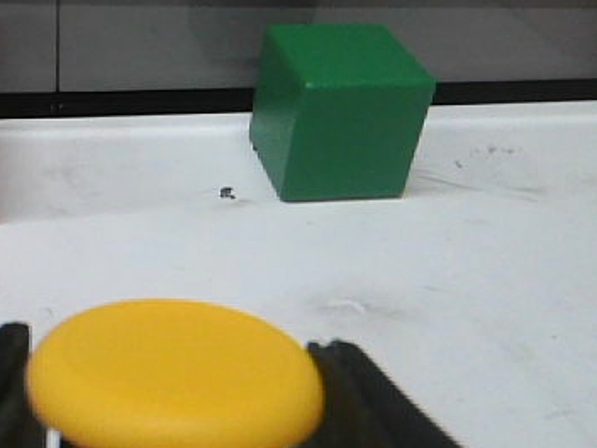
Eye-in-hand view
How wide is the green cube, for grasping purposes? Approximately 65 mm.
